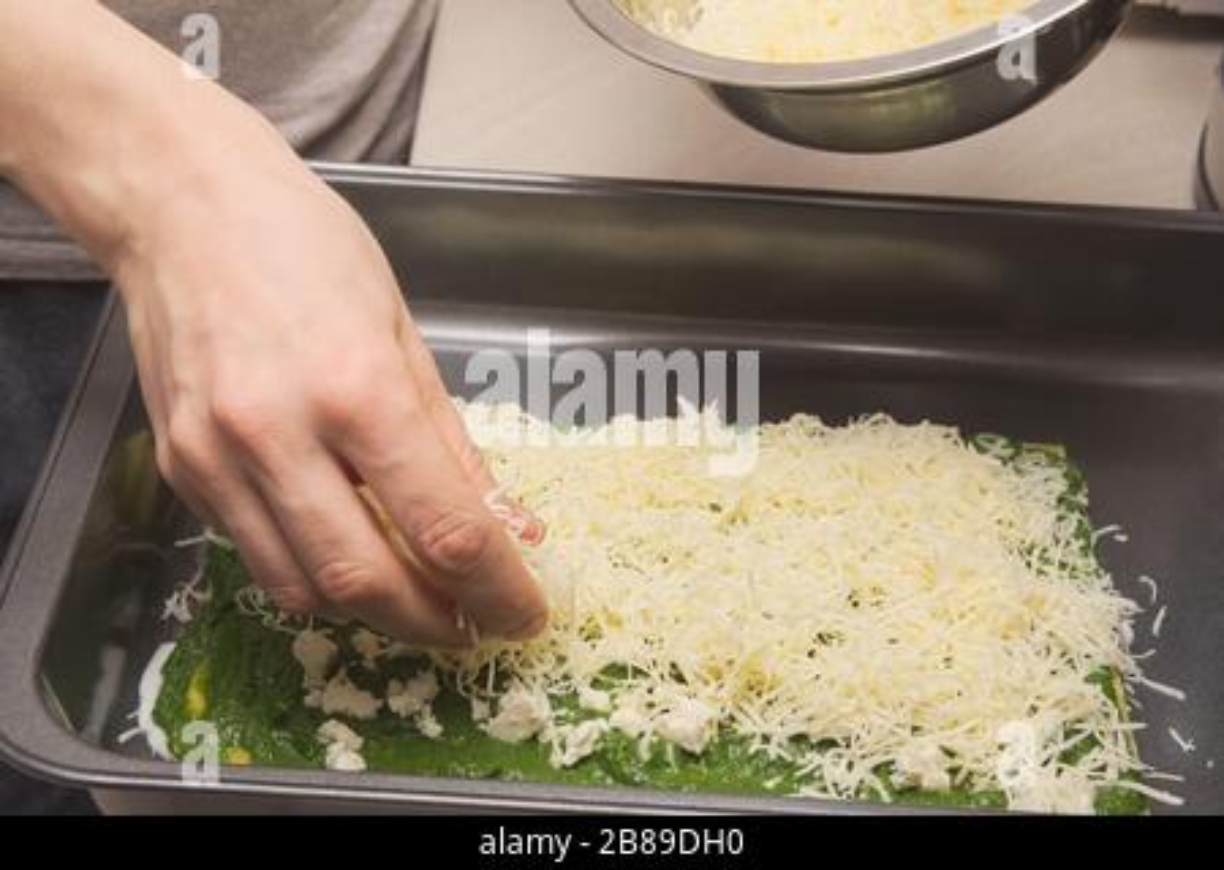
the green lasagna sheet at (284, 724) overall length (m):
0.280
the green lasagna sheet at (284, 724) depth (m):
0.708
